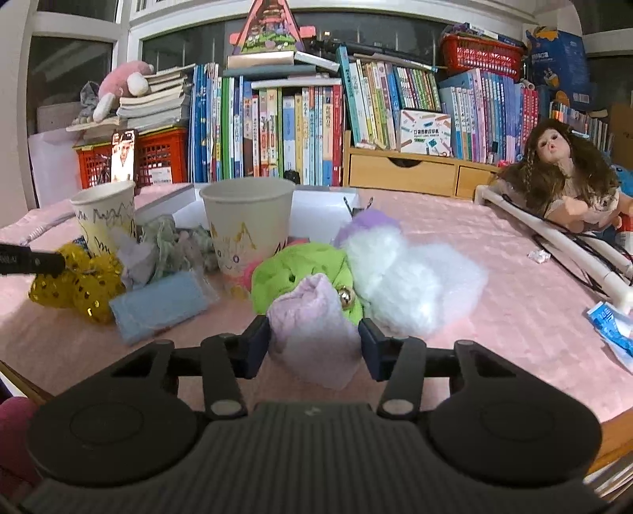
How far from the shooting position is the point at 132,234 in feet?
0.876

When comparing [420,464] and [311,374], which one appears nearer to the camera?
[420,464]

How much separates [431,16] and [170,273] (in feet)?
2.897

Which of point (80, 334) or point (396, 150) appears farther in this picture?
point (396, 150)

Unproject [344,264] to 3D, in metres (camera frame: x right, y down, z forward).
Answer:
(0.020, 0.008, 0.192)

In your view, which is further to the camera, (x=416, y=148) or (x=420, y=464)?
(x=416, y=148)

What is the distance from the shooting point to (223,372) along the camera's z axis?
0.231ft

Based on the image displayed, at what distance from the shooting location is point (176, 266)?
236 mm

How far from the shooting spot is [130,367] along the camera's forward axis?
2.69 inches

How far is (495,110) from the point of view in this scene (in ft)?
1.775

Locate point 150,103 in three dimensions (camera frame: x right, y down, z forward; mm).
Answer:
(-377, -346, 549)

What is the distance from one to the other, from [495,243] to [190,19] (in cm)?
100.0

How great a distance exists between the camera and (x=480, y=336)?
0.641ft

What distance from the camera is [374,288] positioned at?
0.187m

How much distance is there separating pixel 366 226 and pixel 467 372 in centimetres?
18.6

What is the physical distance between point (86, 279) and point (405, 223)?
0.402 m

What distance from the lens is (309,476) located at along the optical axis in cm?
3.8
